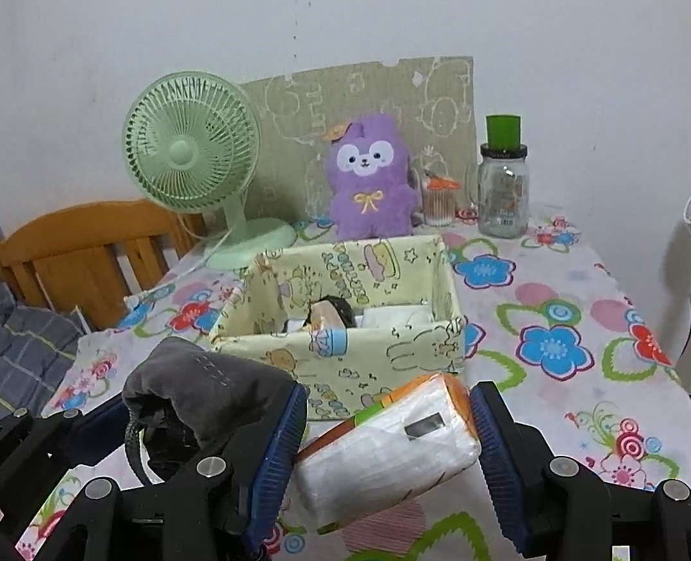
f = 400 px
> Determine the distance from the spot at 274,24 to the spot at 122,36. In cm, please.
35.5
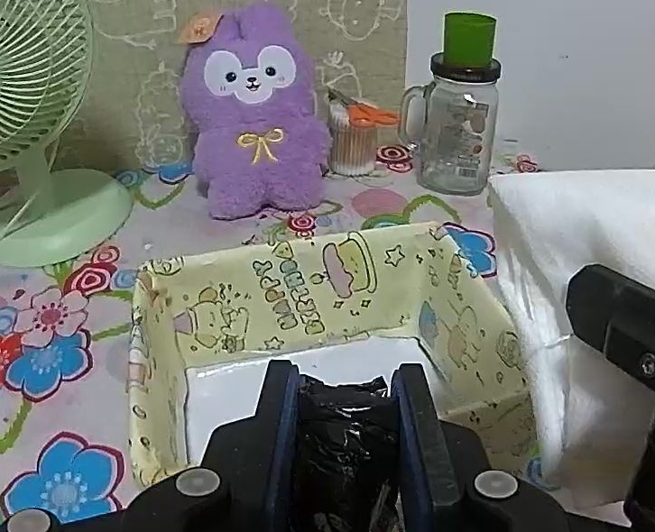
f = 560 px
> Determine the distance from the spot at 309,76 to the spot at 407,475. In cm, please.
50.6
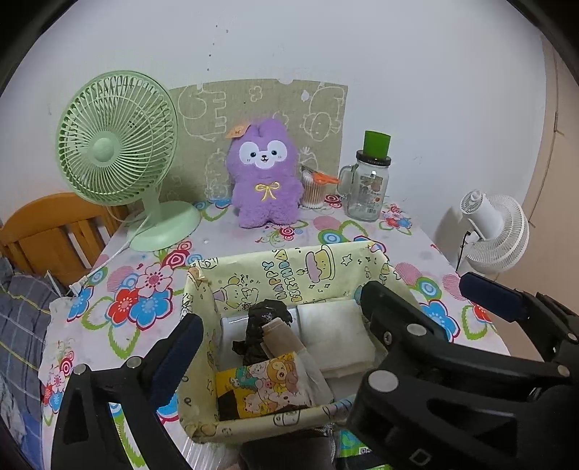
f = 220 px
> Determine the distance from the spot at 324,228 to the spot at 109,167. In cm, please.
39.0
